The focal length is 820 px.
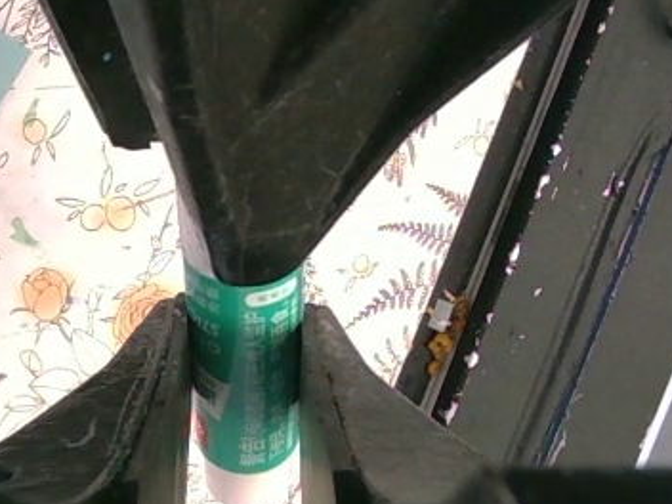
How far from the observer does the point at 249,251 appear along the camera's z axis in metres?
0.103

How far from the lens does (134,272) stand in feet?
0.978

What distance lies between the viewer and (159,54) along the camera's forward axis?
7.0 cm

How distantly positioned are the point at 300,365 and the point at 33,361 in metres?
0.207

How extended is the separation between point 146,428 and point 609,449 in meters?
0.377

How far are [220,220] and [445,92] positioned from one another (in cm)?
3.0

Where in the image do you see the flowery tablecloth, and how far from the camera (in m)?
(18, 268), 0.278 m

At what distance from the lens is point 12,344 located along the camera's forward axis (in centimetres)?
28.3

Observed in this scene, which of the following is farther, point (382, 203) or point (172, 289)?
point (382, 203)

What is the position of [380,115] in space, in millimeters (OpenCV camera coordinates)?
(5, -16, 97)

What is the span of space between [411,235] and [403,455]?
269 millimetres

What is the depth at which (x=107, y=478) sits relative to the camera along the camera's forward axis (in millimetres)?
71

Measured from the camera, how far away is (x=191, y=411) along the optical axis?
92 millimetres

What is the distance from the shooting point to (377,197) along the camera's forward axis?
1.105ft

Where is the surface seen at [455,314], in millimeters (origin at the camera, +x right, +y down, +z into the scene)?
(52, 27, 373)

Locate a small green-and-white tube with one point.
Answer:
(247, 411)

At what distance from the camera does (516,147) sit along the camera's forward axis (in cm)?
36.8

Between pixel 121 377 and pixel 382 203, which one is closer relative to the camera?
pixel 121 377

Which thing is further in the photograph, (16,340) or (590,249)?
(590,249)
